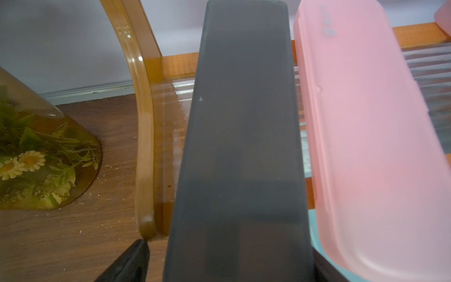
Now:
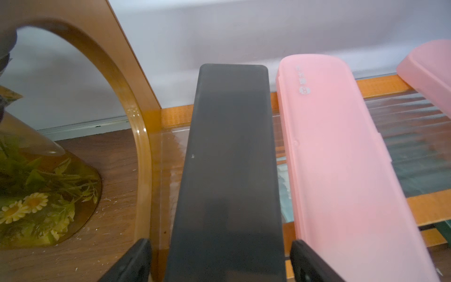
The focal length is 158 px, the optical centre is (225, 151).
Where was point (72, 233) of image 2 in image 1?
[75, 197]
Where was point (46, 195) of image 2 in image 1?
[42, 154]
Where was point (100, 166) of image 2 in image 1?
[99, 132]
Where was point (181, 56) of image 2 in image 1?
[183, 9]
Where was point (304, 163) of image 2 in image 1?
[327, 112]
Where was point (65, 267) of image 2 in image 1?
[70, 229]
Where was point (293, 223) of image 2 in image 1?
[311, 178]
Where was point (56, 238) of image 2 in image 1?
[58, 202]
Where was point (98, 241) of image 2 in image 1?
[101, 206]
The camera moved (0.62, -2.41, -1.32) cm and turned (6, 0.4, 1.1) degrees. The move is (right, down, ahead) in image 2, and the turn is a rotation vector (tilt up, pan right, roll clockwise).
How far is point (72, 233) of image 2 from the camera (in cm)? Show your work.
In image 1: (75, 197)
Lens distortion: small, but non-square pixels can throw off triangulation
Depth ≈ 26.2 cm
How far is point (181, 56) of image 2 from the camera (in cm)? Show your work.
In image 1: (183, 9)
Lens distortion: small, but non-square pixels can throw off triangulation
Depth ≈ 29.4 cm
